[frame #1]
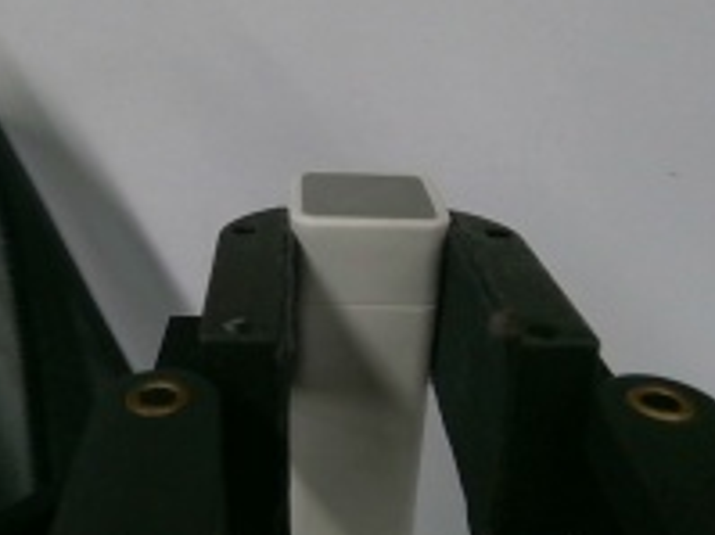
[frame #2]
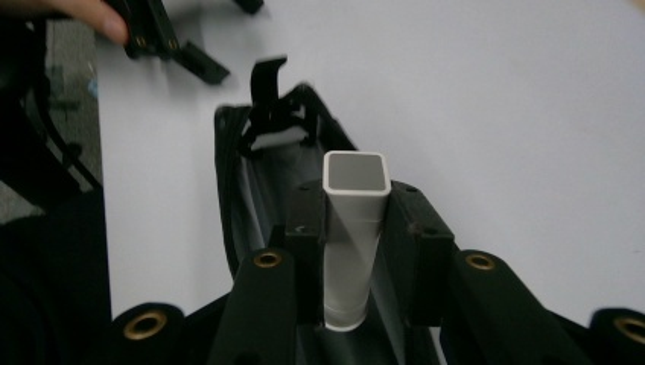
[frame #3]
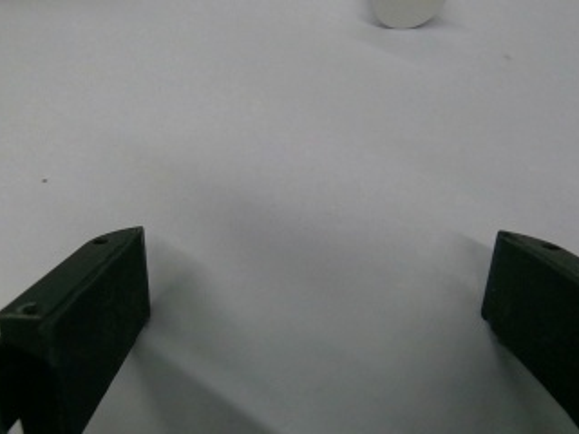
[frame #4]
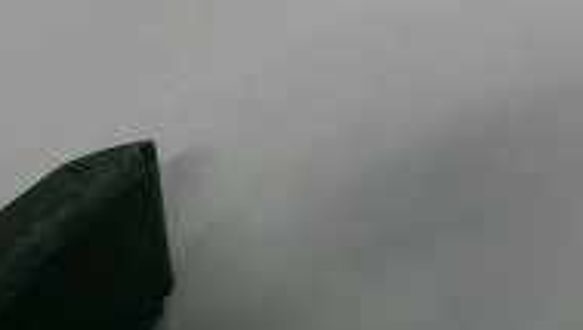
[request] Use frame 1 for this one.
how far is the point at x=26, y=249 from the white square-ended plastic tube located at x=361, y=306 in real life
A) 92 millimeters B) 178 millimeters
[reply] A
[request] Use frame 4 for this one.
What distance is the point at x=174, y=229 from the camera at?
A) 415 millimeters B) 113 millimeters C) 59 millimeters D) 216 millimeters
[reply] B
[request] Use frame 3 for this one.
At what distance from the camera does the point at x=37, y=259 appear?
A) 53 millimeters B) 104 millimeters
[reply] B
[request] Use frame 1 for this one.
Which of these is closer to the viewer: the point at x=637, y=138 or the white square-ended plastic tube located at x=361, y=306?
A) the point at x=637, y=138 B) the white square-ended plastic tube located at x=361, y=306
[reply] B
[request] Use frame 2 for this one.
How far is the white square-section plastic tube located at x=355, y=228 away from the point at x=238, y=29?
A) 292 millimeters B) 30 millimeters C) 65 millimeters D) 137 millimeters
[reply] A
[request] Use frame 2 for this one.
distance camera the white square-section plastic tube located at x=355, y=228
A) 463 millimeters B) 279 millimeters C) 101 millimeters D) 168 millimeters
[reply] C
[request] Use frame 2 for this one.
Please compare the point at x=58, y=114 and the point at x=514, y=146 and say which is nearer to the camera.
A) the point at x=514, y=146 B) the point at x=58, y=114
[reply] A
